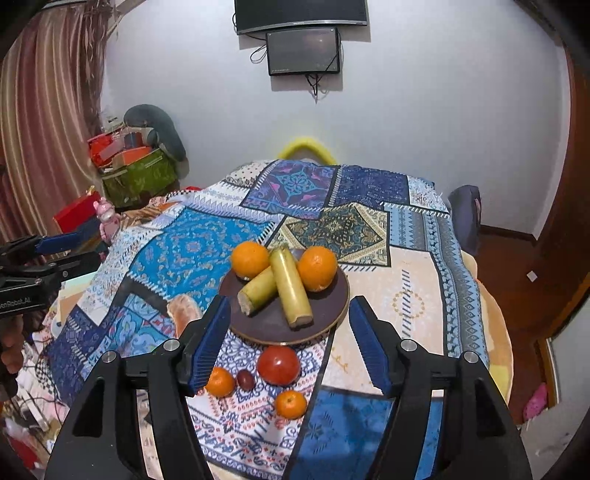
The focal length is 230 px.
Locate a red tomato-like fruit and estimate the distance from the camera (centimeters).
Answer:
(278, 364), 22.0 centimeters

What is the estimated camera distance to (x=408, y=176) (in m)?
0.57

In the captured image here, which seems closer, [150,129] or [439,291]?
[439,291]

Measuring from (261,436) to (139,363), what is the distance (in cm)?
20.1

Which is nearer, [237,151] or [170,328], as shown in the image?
[170,328]

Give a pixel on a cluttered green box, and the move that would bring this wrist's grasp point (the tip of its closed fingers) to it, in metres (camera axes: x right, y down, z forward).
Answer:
(138, 177), offset (-0.979, -0.476, 1.078)

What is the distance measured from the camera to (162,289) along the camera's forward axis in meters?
0.35

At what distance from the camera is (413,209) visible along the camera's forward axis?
0.49 meters

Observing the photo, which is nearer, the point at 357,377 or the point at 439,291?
the point at 357,377

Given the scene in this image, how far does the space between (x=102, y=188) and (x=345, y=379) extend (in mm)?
1868

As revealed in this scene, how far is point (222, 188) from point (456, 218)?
1287 mm

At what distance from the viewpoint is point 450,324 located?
26.3cm

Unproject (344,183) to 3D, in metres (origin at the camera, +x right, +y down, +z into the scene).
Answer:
(0.158, -0.171, 0.608)

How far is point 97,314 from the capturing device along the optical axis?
317mm

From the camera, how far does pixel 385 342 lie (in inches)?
2.90

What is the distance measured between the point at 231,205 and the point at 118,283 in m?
0.33

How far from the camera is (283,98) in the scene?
3.745ft

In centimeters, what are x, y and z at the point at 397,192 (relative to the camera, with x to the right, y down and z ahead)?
(28.2, -13.5, 53.0)

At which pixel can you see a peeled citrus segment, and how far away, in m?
(183,314), 0.297 m

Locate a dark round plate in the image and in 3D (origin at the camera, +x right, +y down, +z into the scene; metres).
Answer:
[332,310], at (0.060, 0.089, 0.300)

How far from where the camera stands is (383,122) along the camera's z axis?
43.09 inches

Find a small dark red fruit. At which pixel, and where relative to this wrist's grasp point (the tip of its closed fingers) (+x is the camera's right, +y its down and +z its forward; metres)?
[245, 379], offset (-0.051, 0.119, 0.099)
